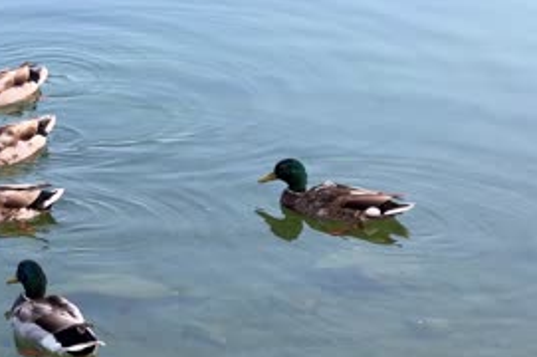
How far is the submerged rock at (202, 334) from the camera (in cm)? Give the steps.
Opposite edges: (183, 327), (227, 340)
True span ≈ 38.5 cm
Apparent span = √((227 − 183)² + (340 − 327)²) = 46 px
Focal length ≈ 1290 px
Distance = focal length × true span ÷ apparent span = 1290 × 38.5 ÷ 46 = 1079.7 cm
